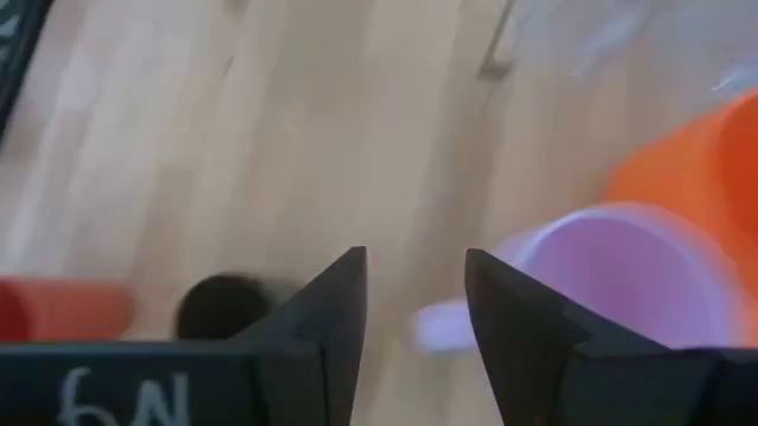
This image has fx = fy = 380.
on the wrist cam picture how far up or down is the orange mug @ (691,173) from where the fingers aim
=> up 1.6 centimeters
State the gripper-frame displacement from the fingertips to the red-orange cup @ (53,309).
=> left 24.8 centimeters / down 10.8 centimeters / forward 13.8 centimeters
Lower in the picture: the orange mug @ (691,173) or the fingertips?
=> the fingertips
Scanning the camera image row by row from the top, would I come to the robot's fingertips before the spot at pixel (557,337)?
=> yes
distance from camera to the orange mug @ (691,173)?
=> approx. 15.8 centimeters
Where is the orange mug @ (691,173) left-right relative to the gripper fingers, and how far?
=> right 11.9 centimeters
